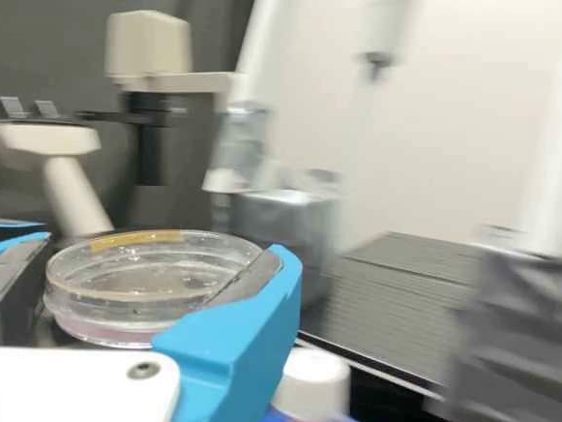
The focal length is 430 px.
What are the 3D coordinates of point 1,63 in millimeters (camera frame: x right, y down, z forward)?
(-485, -256, 761)

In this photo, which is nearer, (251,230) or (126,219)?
(251,230)

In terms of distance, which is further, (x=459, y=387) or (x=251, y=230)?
(x=251, y=230)

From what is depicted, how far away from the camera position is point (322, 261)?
461 mm

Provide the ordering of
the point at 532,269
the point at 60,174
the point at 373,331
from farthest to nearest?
the point at 60,174 → the point at 373,331 → the point at 532,269

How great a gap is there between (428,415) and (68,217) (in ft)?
1.578

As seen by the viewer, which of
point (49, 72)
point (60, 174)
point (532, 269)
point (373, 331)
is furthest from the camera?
point (49, 72)

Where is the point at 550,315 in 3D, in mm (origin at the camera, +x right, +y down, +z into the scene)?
(147, 57, 238)

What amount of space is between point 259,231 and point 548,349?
0.243m

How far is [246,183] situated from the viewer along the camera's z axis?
0.426 meters

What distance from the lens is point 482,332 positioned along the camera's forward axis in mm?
261

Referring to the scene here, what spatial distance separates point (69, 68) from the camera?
0.852 m

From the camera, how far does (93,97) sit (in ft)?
2.951

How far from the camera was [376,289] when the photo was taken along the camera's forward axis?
50.5 centimetres

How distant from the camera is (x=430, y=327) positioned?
40.6 cm

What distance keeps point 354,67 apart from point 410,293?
722 mm

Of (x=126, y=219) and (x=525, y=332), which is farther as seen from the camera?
(x=126, y=219)

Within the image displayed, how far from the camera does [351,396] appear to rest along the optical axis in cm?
34.9

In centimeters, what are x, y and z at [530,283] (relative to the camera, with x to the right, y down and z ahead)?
(13.6, 3.9, 23.9)

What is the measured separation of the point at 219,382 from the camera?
0.070 meters

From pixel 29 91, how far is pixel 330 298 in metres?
0.689

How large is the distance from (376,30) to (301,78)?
2.810ft
